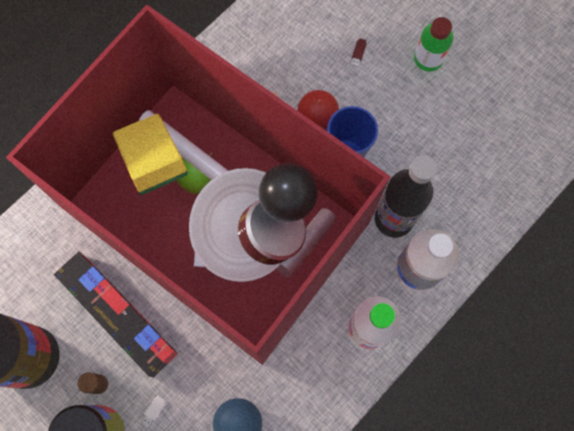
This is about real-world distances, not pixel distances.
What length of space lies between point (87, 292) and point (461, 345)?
1010 millimetres

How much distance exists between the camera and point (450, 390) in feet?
5.462

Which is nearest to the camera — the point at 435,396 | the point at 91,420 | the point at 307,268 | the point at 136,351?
the point at 91,420

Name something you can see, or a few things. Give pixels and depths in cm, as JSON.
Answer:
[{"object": "ball", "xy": [238, 417], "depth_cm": 91.9}]

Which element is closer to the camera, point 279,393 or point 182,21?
point 279,393

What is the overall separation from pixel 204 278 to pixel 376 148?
327 mm

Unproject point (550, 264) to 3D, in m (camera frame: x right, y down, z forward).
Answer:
(0.648, 0.120, 1.745)

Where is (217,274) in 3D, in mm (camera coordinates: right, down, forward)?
(-90, 76, 916)

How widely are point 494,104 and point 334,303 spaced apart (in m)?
0.402

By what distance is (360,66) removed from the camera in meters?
1.124

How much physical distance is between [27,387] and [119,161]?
350 mm

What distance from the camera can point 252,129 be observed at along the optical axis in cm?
103.0

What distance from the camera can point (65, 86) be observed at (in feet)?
6.121

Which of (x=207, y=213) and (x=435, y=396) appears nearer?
(x=207, y=213)

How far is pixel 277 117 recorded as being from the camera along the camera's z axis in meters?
0.914

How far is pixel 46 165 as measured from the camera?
0.930 metres

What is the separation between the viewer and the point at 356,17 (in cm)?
114.7

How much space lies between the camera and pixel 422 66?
111.4 centimetres
